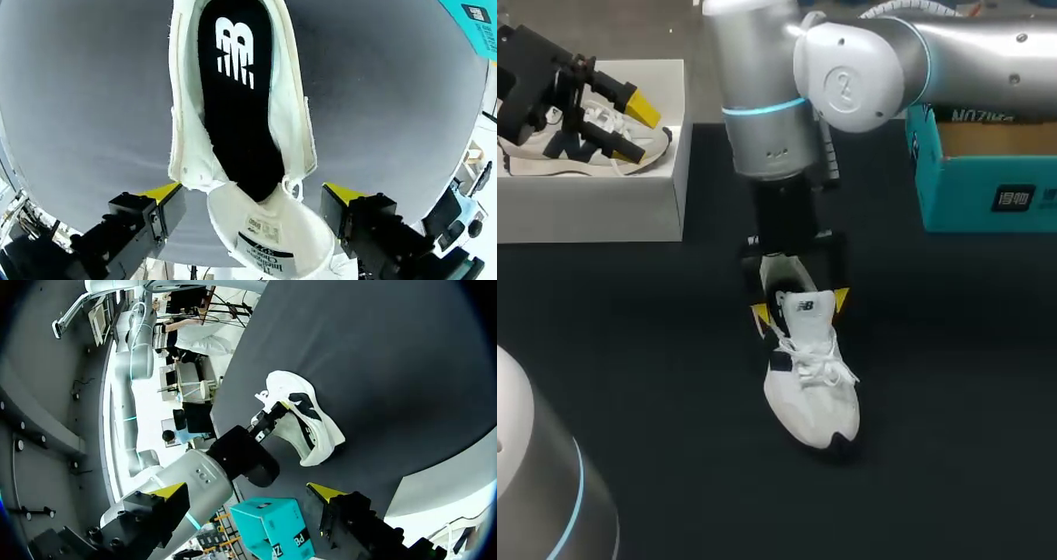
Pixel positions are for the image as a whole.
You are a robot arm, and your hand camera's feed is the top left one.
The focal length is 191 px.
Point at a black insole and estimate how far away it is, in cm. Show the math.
Pixel: (240, 94)
Opposite edges: (203, 101), (269, 95)
Apparent size = √((269 − 203)² + (101 − 95)²) = 66 px
Real size ≈ 5.7 cm
Distance = focal length × real size / apparent size = 191 × 5.7 / 66 = 16.5 cm
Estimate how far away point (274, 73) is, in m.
0.149
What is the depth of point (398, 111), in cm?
23.5
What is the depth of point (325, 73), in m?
0.200
